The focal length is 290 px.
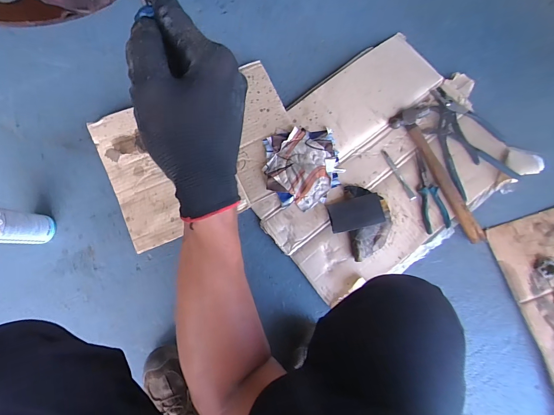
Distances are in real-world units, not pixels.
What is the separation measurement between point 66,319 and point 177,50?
667 millimetres

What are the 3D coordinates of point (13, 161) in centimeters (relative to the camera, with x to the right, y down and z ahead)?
(-63.4, -11.0, 69.5)

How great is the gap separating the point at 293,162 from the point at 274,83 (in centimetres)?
21.2

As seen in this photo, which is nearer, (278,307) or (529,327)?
(278,307)

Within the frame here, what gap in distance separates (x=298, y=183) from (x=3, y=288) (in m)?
0.690

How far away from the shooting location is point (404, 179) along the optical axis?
0.692 meters

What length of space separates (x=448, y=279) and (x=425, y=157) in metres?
0.294

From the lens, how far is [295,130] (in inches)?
26.69

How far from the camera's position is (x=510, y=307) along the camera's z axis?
27.22 inches

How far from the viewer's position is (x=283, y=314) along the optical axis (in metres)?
0.637

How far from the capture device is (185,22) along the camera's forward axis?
8.31 inches

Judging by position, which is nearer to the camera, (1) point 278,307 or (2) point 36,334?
(2) point 36,334

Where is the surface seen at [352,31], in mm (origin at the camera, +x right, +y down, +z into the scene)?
(198, -463, 767)

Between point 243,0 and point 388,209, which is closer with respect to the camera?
point 388,209

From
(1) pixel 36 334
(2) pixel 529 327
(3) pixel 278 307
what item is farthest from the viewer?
(2) pixel 529 327

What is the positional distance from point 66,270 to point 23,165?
0.287 meters

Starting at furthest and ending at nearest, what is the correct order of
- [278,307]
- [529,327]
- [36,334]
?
[529,327], [278,307], [36,334]

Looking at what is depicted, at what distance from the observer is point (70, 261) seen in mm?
644

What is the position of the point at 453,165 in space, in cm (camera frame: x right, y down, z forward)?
(42.9, -10.2, 71.4)

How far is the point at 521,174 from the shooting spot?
2.555ft

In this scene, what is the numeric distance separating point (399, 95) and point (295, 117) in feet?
0.866

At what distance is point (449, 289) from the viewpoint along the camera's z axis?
2.279ft

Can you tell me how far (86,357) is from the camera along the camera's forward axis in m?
0.303
